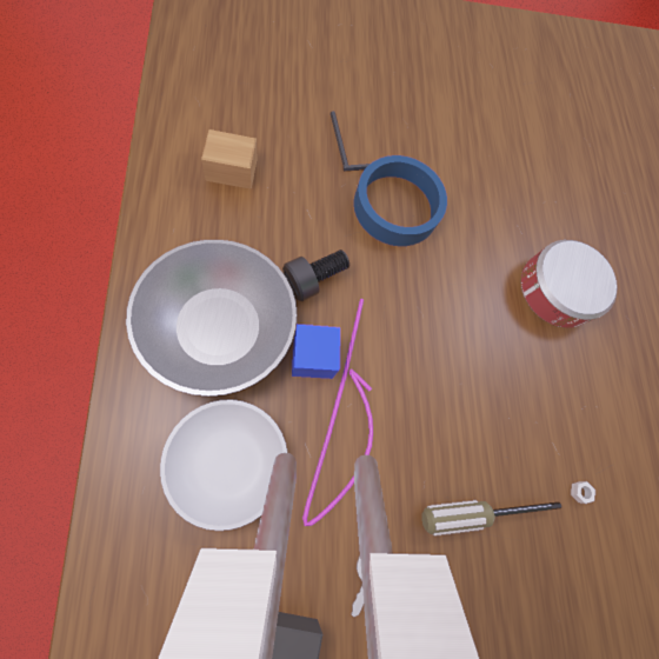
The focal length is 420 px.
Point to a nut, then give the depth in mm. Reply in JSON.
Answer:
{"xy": [587, 492], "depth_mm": 379}

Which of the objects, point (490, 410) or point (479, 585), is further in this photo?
point (490, 410)

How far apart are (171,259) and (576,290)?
1.226 ft

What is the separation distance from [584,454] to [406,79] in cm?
45.2

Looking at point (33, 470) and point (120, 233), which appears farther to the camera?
point (33, 470)

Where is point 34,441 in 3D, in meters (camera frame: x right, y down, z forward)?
(-0.715, 0.273, 1.026)

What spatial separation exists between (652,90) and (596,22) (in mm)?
125

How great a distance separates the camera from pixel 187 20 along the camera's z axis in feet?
1.579

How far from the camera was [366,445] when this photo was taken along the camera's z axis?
1.204 feet

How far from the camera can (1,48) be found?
53.02 inches

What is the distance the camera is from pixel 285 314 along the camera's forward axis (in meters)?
0.364

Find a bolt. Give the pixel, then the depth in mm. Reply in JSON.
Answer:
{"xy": [314, 272], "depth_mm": 379}

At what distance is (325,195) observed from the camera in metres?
0.437

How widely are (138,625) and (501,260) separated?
451 millimetres

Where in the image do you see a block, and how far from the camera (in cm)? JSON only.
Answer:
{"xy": [315, 351], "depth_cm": 34.8}

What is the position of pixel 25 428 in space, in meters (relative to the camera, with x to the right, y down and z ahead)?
(-0.742, 0.243, 1.031)

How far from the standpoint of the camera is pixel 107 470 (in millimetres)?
332

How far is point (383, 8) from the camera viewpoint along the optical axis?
1.749 feet

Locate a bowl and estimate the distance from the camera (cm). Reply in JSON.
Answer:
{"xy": [220, 464], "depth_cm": 34.2}

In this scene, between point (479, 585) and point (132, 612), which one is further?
point (479, 585)

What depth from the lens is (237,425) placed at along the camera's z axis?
1.154 ft

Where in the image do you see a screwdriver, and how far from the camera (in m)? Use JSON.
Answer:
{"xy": [471, 516], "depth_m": 0.342}
